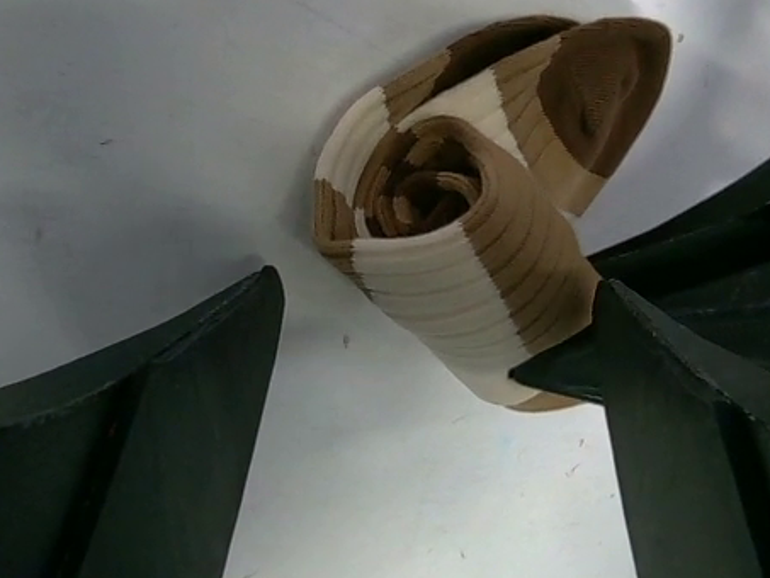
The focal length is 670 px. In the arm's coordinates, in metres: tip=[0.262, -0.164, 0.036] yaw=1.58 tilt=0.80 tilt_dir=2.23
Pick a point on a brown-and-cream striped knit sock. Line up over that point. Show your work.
Brown-and-cream striped knit sock: at (452, 172)
Going straight down, the gripper lands at: (436, 290)
Gap right in the picture ≈ 0.011 m
Gap up in the picture ≈ 0.023 m
Picture right, in the arm's axes = (cos(yaw), sin(yaw)) = (cos(1.58), sin(1.58)) = (-0.009, 1.000)
Picture up, in the arm's axes = (-sin(yaw), cos(yaw)) = (-1.000, -0.009)
Move = gap right * picture right + gap up * picture up = 0.011 * (-0.009, 1.000) + 0.023 * (-1.000, -0.009) = (-0.023, 0.011) m
Target = tip + move = (0.262, -0.164) + (-0.023, 0.011) = (0.239, -0.153) m
Length of the move = sqrt((-0.023)^2 + 0.011^2) = 0.025 m
Lined up already (within 0.02 m)? 0.025 >= 0.02, so no
